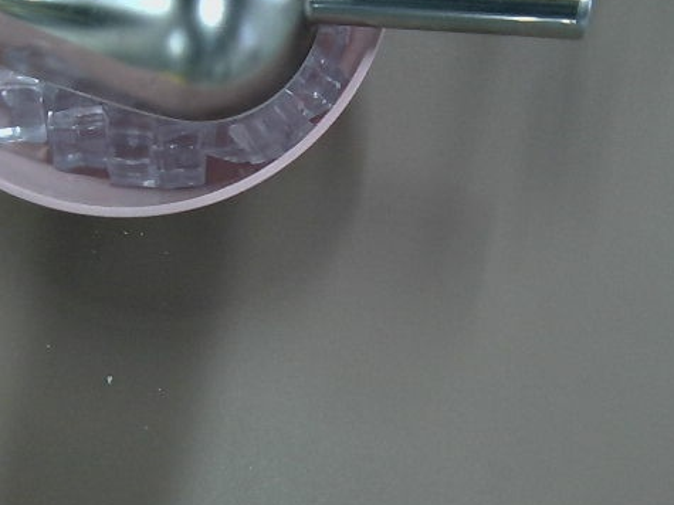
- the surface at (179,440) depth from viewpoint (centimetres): 34
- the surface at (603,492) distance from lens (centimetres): 34
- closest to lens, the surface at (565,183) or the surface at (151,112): surface at (151,112)
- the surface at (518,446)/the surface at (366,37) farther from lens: surface at (518,446)
